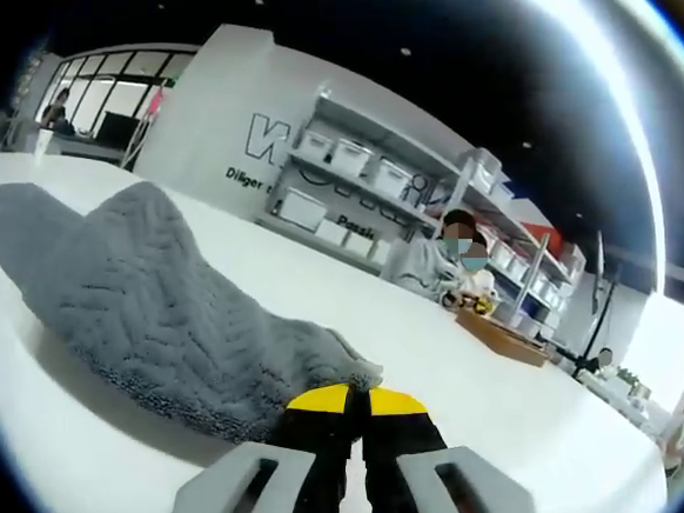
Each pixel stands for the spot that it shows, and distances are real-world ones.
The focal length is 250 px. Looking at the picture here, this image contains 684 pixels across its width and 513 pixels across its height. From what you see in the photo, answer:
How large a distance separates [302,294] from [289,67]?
286.7cm

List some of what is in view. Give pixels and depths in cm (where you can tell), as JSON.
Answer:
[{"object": "seated person", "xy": [454, 266], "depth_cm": 133.3}, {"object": "wooden tray", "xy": [503, 332]}, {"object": "towel", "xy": [160, 297]}]

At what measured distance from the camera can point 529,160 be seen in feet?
7.43

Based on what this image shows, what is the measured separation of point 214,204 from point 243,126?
34.52 inches

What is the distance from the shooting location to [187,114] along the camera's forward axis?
197.7 centimetres

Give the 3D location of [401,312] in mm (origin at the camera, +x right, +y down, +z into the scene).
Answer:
(139, 130, 563)

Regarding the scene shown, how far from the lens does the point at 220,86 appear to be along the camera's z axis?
2.01 meters

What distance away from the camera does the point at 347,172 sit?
1902 mm

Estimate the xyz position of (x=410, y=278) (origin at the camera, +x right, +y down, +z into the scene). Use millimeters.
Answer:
(357, 111, 1256)

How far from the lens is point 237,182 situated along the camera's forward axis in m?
2.34

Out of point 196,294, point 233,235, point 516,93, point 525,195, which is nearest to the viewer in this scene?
point 196,294

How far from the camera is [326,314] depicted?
0.34 meters

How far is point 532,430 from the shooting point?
0.20 meters

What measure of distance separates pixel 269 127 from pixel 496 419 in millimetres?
2760

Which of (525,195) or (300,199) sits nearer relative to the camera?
(300,199)

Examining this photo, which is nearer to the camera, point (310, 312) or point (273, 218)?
point (310, 312)

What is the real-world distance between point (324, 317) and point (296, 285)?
0.10m

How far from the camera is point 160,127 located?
192.0 centimetres
